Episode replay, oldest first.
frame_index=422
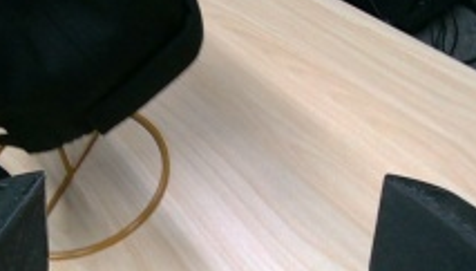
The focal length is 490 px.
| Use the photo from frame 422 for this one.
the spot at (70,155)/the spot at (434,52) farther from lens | the spot at (434,52) |
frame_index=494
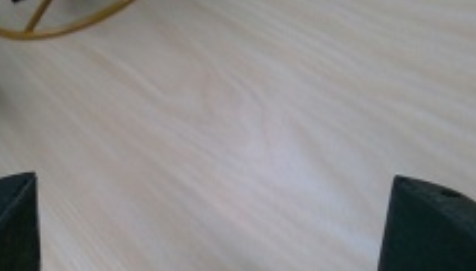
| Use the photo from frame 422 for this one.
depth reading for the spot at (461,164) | 39.2 centimetres |
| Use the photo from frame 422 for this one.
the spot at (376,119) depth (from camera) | 42.4 centimetres |
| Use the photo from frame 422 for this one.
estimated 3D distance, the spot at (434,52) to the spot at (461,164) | 13.3 centimetres |
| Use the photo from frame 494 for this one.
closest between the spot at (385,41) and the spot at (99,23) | the spot at (385,41) |
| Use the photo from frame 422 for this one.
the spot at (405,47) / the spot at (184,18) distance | 30.3 centimetres |
